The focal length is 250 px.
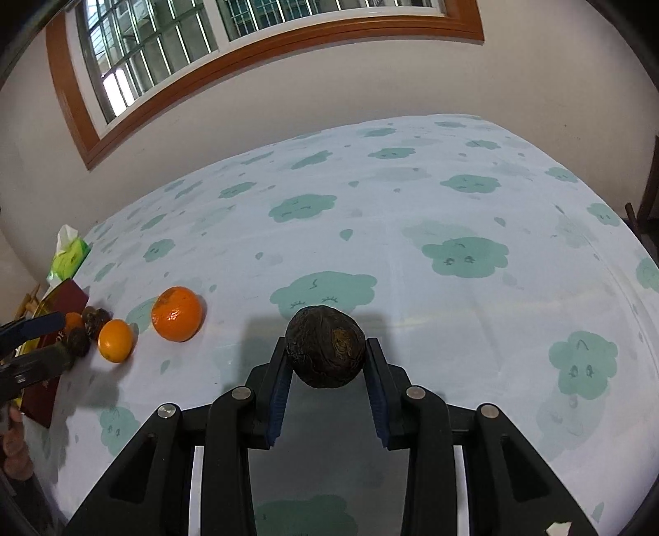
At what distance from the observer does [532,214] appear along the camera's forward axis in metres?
0.175

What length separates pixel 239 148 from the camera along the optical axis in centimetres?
67.4

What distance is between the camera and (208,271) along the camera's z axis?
0.721ft

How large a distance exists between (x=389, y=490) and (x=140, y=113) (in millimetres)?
1033

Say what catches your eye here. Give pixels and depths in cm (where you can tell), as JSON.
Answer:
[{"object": "green tissue pack", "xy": [68, 256]}, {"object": "dark wrinkled brown fruit", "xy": [325, 346], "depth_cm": 10.0}]

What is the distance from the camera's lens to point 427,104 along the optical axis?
1.810 feet

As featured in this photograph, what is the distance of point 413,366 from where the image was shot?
12.2cm

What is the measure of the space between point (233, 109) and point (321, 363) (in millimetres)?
772

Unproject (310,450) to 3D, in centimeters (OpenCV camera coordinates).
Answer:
(-0.8, 8.3, 10.3)

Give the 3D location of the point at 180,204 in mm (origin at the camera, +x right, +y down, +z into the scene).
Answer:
(-263, -135, 383)

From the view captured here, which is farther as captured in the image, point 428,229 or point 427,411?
point 428,229

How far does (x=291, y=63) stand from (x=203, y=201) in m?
0.489

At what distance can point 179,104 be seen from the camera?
1.797ft

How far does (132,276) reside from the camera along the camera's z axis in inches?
10.41

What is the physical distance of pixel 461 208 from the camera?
7.88 inches

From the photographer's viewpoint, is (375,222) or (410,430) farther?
(375,222)

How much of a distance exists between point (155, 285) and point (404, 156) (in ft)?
1.128

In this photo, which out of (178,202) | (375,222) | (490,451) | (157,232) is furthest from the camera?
(178,202)
